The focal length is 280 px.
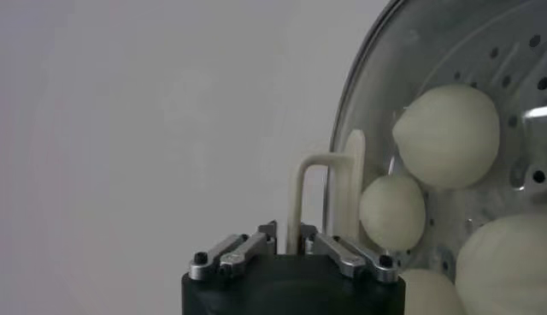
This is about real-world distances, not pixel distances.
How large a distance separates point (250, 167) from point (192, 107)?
0.142 metres

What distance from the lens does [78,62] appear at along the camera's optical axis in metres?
0.471

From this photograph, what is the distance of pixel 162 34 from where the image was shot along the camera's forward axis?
18.56 inches

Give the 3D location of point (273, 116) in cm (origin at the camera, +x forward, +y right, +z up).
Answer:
(48.6, -0.2, 7.2)

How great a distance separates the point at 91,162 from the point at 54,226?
126 mm

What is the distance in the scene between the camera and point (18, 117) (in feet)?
1.549

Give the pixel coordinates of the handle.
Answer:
[295,200]

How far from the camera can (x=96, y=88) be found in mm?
474

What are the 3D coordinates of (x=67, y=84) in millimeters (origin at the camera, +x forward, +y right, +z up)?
(473, -352, 126)

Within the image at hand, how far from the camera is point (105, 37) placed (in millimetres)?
468

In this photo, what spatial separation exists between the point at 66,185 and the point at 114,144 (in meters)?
0.108

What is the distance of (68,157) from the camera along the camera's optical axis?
0.476 m

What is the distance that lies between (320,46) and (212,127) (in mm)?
234

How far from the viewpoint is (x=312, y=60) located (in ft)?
1.595

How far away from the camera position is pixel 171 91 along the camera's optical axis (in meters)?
0.477
